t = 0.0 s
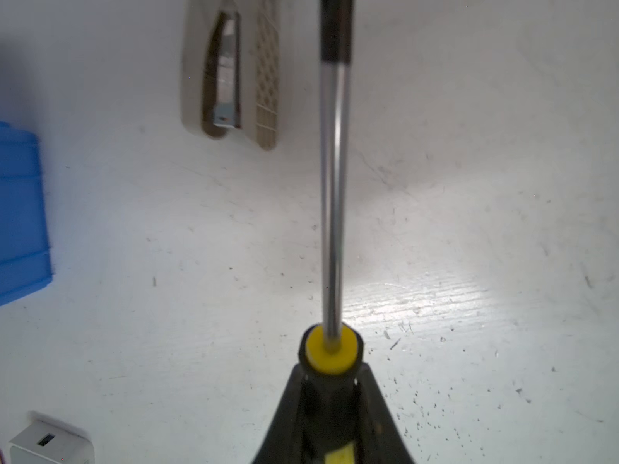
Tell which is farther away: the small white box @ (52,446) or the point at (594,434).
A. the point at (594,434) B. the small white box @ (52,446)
B
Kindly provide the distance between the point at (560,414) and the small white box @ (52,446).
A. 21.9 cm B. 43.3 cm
B
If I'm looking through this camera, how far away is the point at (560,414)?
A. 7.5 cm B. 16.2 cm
B
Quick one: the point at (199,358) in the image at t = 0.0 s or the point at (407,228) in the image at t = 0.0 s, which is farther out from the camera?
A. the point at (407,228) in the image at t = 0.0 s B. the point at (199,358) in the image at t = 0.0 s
B
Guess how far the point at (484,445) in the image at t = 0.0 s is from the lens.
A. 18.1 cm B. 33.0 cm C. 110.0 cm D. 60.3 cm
A
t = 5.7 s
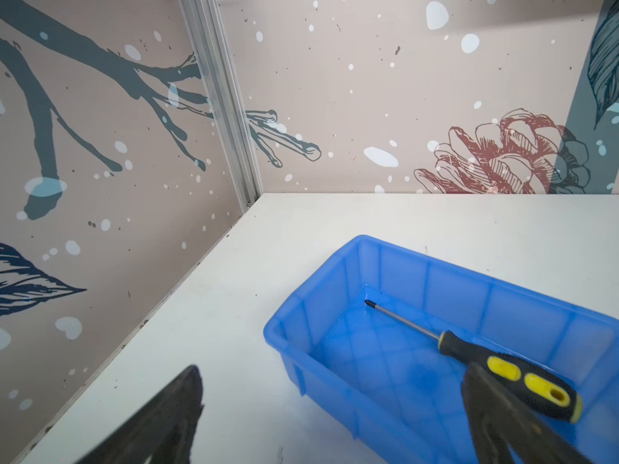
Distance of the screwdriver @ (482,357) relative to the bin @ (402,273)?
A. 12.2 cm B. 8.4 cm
B
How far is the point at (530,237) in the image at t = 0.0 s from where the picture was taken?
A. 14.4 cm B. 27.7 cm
A
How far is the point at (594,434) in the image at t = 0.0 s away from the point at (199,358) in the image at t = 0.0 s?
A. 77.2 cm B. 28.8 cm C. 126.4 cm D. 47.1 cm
B
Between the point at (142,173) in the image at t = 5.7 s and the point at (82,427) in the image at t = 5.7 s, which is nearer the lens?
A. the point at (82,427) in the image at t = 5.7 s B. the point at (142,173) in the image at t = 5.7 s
A
